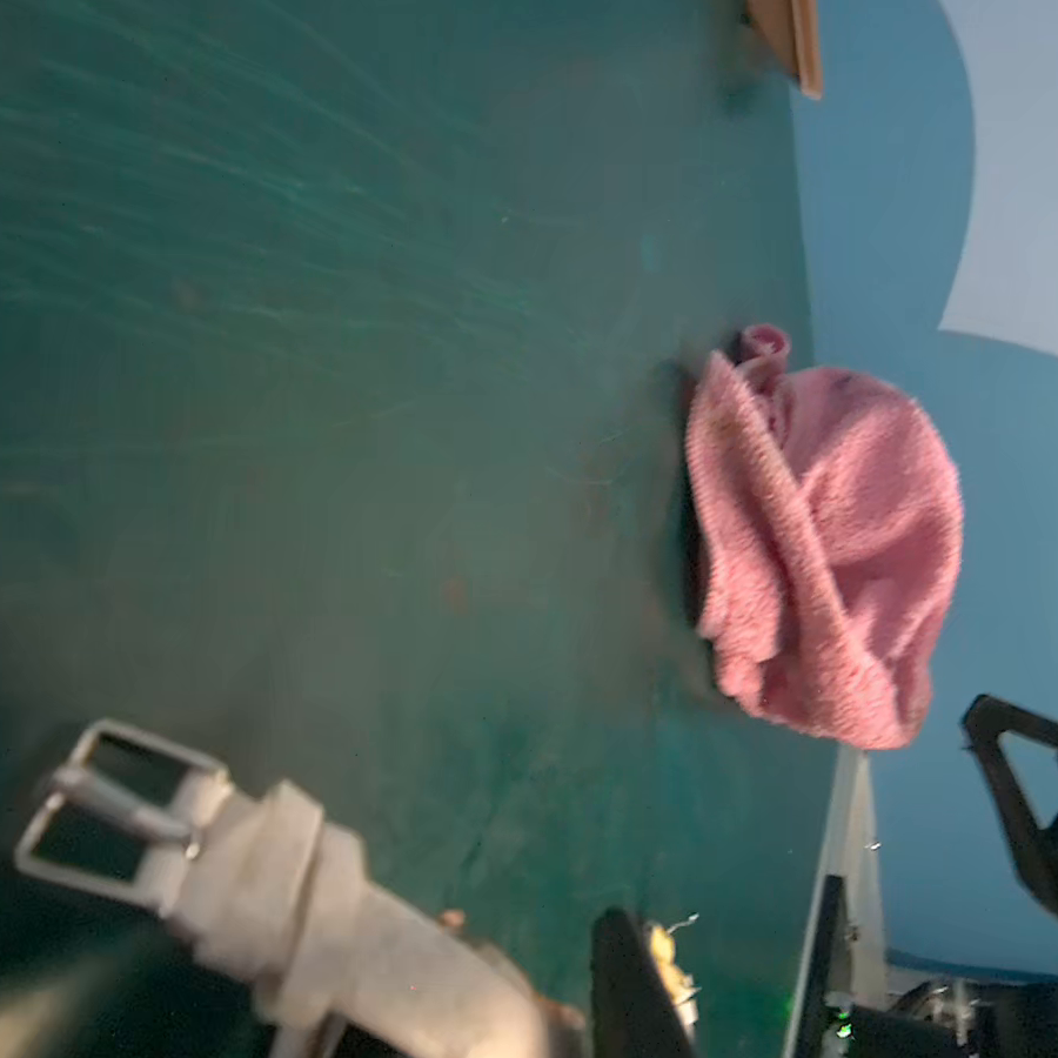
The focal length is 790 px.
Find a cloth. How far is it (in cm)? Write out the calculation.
Location: (823, 469)
Edge pixels: (772, 719), (851, 372)
Span in the image = √((851 − 772)² + (719 − 372)²) = 356 px
Actual span ≈ 12.8 cm
Distance = focal length × actual span ÷ span in the image = 790 × 12.8 ÷ 356 = 28.4 cm
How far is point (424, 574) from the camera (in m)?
0.13
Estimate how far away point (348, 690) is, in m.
0.11
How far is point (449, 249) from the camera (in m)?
0.14
